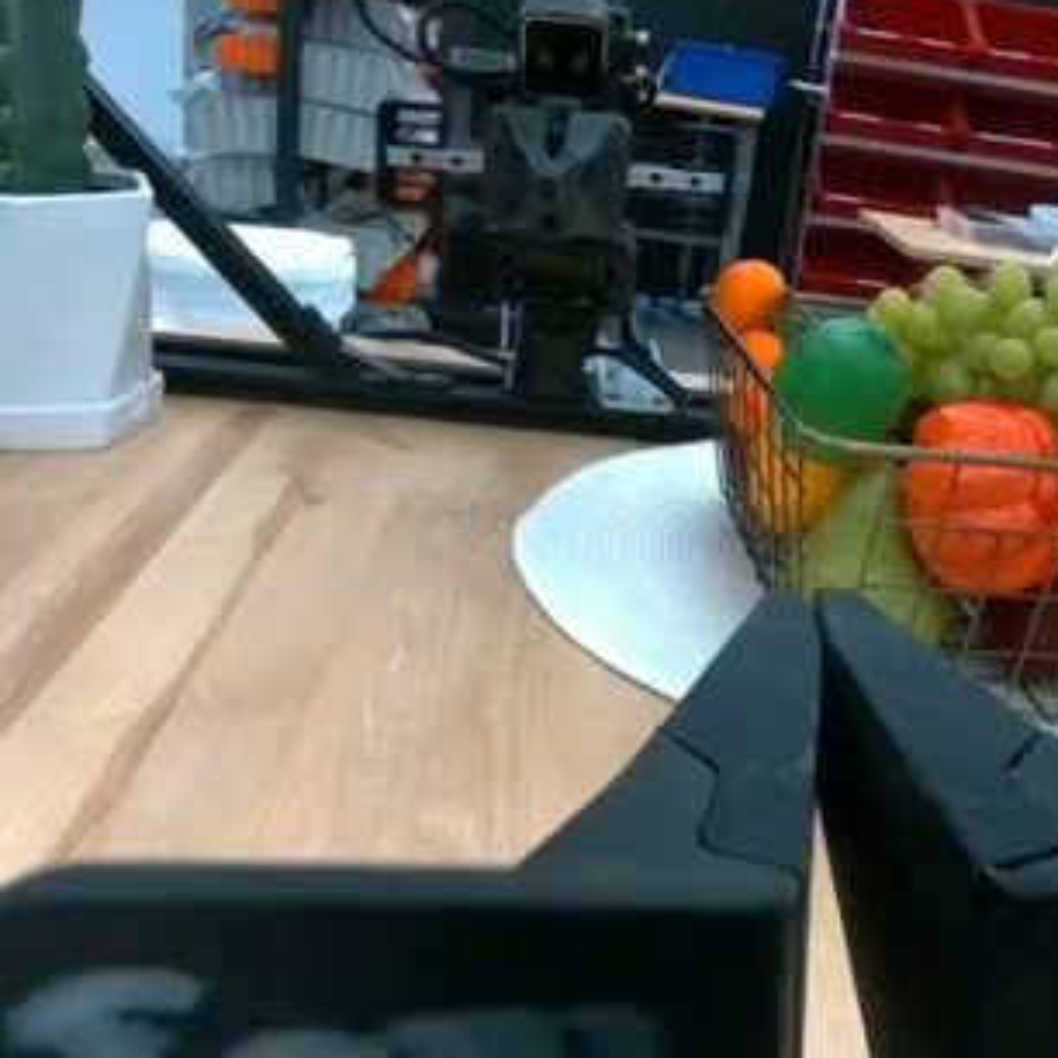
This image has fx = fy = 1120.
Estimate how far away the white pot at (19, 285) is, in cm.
59.8
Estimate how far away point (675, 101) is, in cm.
425.9
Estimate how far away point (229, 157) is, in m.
2.557
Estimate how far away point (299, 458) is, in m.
0.648
